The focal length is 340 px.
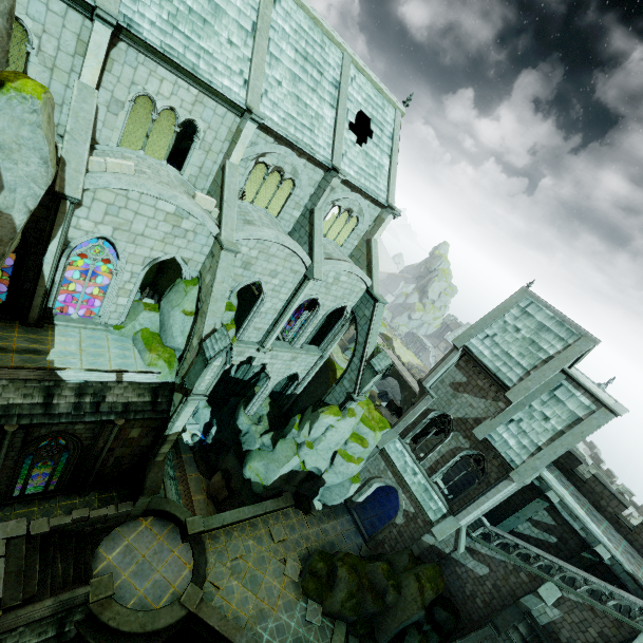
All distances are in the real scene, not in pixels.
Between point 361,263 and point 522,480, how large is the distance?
17.0 meters

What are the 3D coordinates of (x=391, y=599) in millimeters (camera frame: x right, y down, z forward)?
(4309, 17175, 20973)

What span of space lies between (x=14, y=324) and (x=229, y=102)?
13.1 m

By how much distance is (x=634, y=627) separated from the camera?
55.2 ft

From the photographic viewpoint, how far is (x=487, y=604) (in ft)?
70.0

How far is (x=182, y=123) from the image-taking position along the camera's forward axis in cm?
1500

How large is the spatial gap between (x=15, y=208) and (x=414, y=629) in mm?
28300

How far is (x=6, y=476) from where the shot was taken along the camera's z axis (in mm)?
13977

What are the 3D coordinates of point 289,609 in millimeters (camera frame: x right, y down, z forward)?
(-1844, 16788, 19743)

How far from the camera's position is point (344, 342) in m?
64.4

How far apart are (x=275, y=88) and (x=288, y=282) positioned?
996 centimetres

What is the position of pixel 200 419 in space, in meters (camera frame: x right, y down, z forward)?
(-12.39, 10.03, 34.49)

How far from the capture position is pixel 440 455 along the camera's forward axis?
24.1 meters

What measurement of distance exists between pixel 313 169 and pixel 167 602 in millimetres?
24178

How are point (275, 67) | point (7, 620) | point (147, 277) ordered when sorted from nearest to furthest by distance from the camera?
point (7, 620)
point (275, 67)
point (147, 277)

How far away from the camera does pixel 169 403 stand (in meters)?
16.5

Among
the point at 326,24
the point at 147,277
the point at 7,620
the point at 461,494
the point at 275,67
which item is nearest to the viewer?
the point at 7,620

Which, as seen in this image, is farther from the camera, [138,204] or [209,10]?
[209,10]

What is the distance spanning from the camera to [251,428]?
26.5 metres

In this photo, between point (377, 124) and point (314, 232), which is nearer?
point (314, 232)

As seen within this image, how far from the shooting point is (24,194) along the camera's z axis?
830 centimetres

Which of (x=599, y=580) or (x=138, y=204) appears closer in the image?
(x=138, y=204)

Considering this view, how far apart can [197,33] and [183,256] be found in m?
9.32
